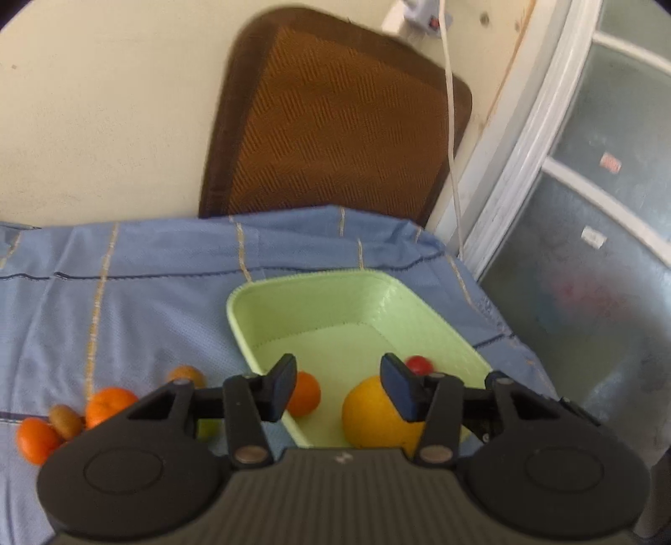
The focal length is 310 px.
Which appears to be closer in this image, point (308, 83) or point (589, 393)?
point (308, 83)

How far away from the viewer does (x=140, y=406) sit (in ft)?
0.238

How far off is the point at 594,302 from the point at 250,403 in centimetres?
47.9

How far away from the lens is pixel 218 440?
0.553 feet

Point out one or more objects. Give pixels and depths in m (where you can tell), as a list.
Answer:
- small red fruit (419,365)
- pale green basket (323,294): 0.272 m
- blue cloth (126,294): 0.238 m
- large yellow-orange citrus (368,415): 0.172 m

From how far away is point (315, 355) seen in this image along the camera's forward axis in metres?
0.259

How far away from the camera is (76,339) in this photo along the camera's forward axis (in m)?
0.177

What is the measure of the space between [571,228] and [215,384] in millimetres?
495

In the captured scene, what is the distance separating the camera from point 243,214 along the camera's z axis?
37.3 centimetres

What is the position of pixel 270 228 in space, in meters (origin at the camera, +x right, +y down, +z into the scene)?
(-0.090, -0.075, 0.378)

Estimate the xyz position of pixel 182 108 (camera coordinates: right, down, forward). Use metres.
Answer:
(-0.177, -0.198, 0.269)

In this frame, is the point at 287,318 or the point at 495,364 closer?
the point at 287,318

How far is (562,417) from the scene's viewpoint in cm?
6.2

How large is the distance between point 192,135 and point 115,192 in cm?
11.7

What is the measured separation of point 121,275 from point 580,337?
1.976 feet

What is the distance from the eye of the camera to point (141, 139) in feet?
0.875

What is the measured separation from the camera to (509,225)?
0.466 meters

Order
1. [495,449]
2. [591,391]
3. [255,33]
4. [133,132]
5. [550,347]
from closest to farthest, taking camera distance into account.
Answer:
1. [495,449]
2. [255,33]
3. [133,132]
4. [591,391]
5. [550,347]
